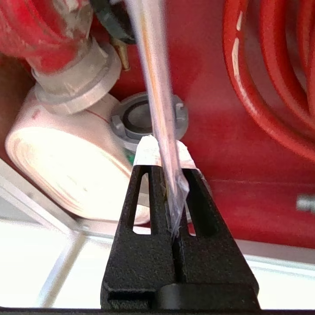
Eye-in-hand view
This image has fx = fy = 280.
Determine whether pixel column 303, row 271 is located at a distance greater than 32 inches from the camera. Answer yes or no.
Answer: no
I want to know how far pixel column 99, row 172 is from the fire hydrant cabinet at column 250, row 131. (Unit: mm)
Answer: Somewhere around 241 millimetres.
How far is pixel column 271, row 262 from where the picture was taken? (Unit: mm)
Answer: Approximately 442 millimetres.
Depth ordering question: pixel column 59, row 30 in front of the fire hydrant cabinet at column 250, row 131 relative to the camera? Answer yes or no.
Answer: yes
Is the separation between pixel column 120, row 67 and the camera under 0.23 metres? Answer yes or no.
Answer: no
